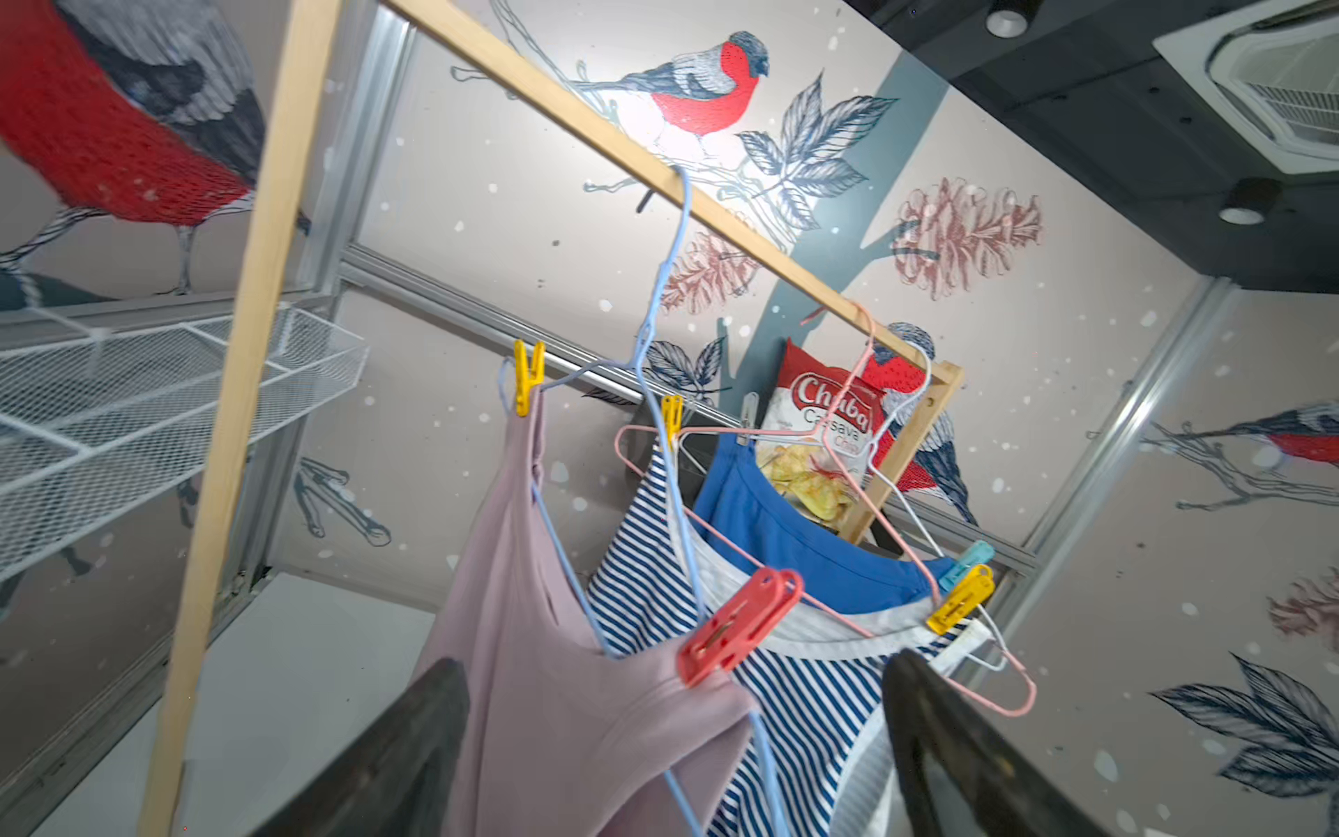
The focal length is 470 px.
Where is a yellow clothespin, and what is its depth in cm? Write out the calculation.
Location: (973, 588)
Opposite edges: (933, 630), (991, 572)
Apparent size = √((991 - 933)² + (630 - 572)²) = 82 px
Real size ≈ 5.7 cm
Distance from the camera = focal length × real size / apparent size = 470 × 5.7 / 82 = 32.7 cm
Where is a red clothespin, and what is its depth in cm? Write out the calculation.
Location: (764, 600)
Opposite edges: (721, 608), (758, 645)
Apparent size = √((758 - 721)² + (645 - 608)²) = 52 px
Real size ≈ 1.9 cm
Distance from the camera = focal length × real size / apparent size = 470 × 1.9 / 52 = 17.2 cm
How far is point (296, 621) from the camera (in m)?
0.58
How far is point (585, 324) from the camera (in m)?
0.66
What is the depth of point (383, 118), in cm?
53.3
